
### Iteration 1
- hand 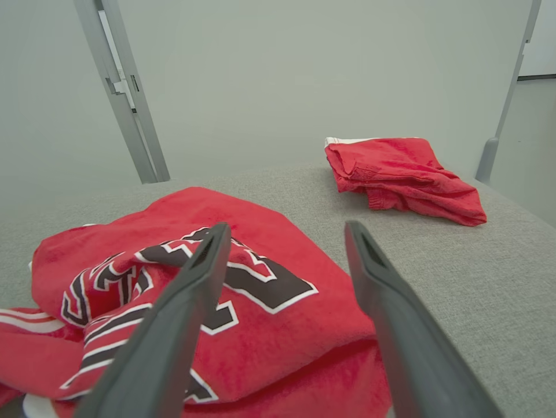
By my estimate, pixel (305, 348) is 14.5 cm from the camera.
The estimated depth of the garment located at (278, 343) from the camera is 14.9 cm.
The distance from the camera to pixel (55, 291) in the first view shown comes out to 18.9 cm.

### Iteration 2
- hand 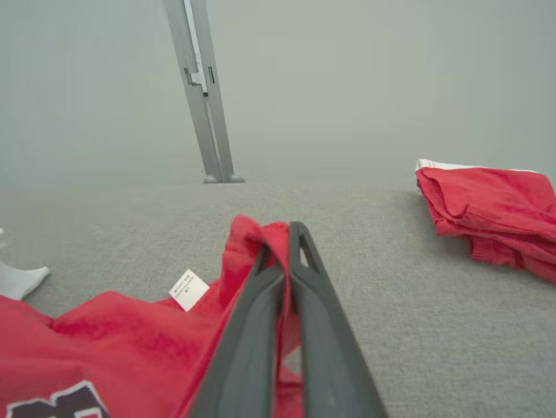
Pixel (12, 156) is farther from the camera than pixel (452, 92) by 15.2 cm.
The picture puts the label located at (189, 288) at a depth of 24.6 cm.
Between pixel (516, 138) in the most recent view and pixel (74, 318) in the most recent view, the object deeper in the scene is pixel (516, 138) in the most recent view.
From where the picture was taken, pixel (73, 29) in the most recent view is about 58.8 cm away.
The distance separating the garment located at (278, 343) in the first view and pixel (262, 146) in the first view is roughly 64.9 cm.
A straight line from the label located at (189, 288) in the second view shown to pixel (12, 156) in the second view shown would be 86.7 cm long.
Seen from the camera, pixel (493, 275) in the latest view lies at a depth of 25.5 cm.
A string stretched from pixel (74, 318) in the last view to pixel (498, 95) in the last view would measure 81.3 cm.
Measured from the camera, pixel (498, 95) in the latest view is 60.9 cm away.
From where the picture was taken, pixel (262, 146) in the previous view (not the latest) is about 75.4 cm away.
